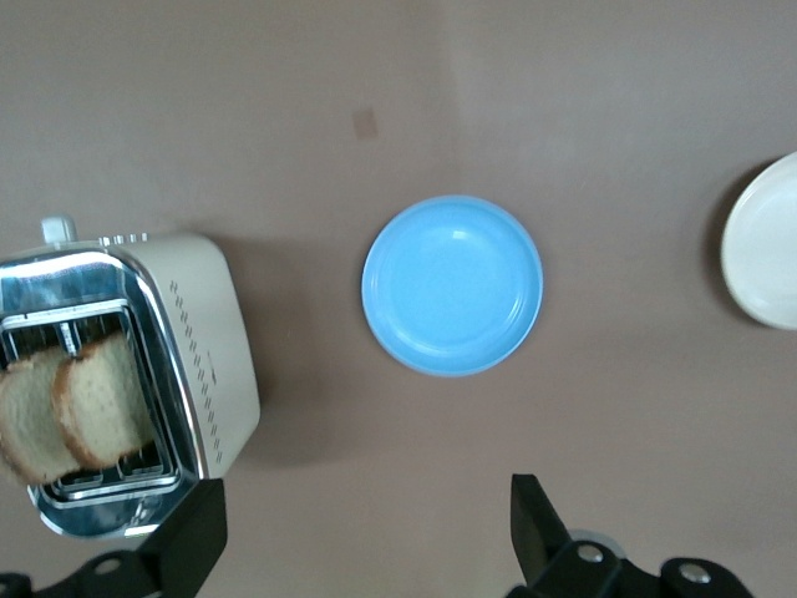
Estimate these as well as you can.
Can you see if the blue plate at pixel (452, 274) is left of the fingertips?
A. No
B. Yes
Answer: A
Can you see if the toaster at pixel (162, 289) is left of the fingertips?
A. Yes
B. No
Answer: A
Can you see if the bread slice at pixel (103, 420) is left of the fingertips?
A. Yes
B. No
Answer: A
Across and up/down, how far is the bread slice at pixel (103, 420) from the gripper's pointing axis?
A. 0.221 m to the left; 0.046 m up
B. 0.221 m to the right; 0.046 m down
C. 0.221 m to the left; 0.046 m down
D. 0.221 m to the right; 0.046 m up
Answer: C
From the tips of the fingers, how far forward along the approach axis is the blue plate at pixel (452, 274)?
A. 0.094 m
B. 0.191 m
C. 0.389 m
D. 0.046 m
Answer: C
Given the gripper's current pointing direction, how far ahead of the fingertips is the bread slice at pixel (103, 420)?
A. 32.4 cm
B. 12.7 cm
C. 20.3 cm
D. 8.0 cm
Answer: C
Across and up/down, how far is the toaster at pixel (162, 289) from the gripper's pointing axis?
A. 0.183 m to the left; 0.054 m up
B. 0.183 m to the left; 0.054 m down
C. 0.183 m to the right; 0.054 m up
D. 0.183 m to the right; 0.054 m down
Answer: A
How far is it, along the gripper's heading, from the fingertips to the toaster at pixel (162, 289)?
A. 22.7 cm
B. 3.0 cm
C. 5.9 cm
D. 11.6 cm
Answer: A
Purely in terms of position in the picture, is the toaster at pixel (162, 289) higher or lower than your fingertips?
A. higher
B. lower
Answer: A
